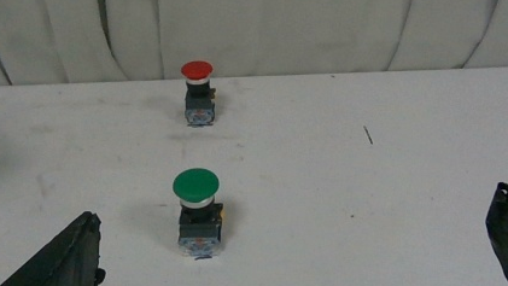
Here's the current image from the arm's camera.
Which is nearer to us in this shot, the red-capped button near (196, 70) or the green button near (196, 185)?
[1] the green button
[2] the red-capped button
[1]
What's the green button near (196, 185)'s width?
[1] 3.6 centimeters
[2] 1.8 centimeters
[1]
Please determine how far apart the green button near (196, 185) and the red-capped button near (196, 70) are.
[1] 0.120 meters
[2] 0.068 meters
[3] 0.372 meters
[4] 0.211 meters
[4]
